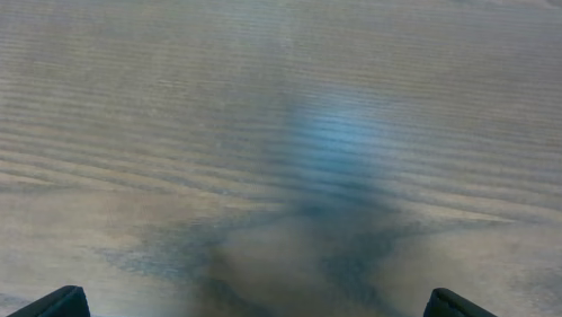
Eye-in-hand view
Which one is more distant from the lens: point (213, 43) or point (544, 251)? point (213, 43)
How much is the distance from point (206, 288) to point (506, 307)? 157 mm
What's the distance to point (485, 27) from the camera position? 294 mm
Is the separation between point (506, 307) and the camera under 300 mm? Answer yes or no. yes
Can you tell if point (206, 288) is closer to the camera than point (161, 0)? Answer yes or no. yes
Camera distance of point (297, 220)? 207 mm
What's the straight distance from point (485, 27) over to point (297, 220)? 216 mm
